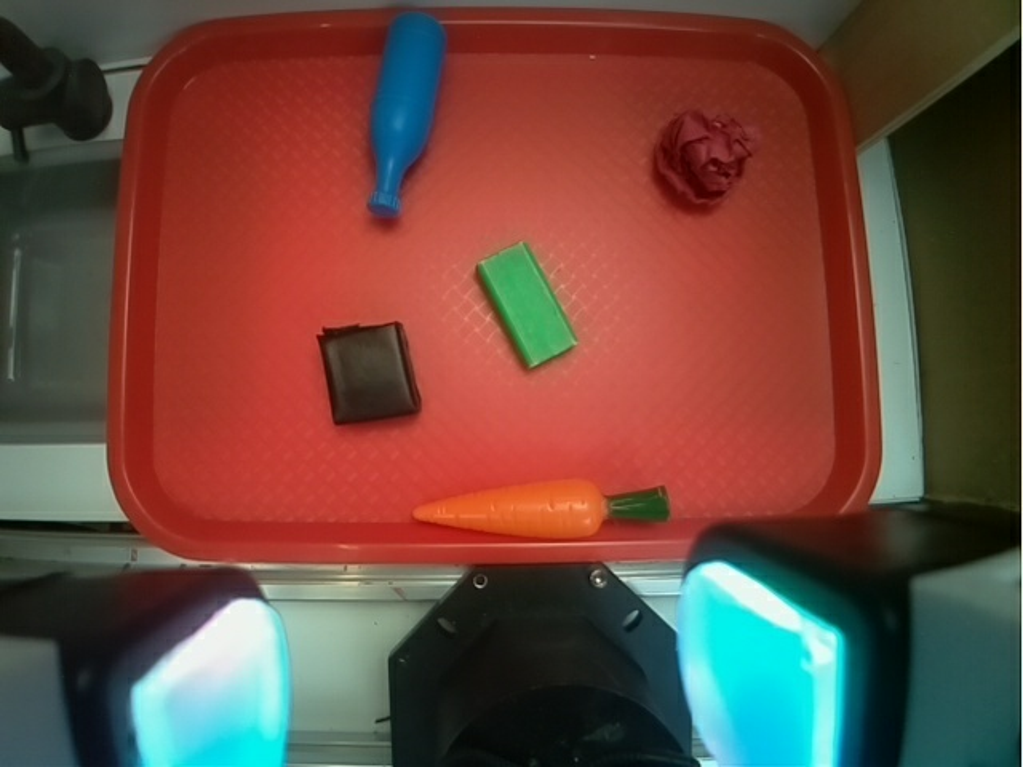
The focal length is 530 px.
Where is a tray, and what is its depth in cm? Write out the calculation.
Location: (242, 242)
Opposite edges: (115, 286), (868, 286)
Span in the image = 868 - 115 = 753 px
Physical span: about 39.9 cm
Distance from the camera = focal length * physical span / span in the image = 530 * 39.9 / 753 = 28.1 cm
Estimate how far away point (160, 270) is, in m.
0.276
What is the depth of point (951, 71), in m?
0.212
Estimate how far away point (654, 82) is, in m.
0.298
